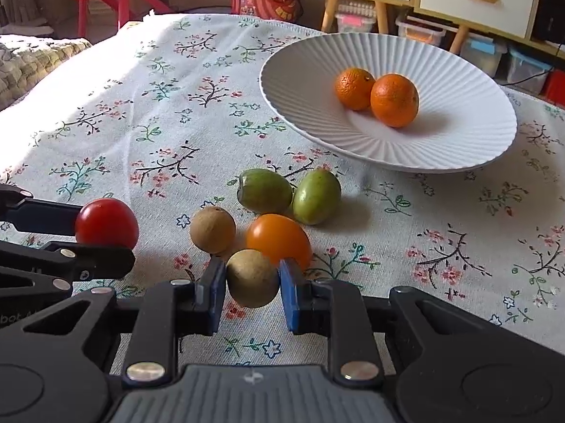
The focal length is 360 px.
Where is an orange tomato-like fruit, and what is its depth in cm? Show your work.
Location: (279, 239)
Endpoints: (251, 223), (312, 260)
Span in pixels = sqrt((312 - 251)^2 + (260 - 223)^2) = 71 px
Actual span ≈ 3.7 cm
Distance = focal length * actual span / span in pixels = 360 * 3.7 / 71 = 18.8 cm
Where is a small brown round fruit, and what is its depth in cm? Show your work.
Location: (253, 278)
Endpoints: (251, 249), (254, 308)
Span in pixels = sqrt((254 - 251)^2 + (308 - 249)^2) = 59 px
Actual span ≈ 2.2 cm
Distance = focal length * actual span / span in pixels = 360 * 2.2 / 59 = 13.4 cm
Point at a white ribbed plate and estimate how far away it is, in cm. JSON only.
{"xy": [440, 153], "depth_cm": 22.2}
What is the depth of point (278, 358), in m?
0.157
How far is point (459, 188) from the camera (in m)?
0.232
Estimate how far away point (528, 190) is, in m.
0.226
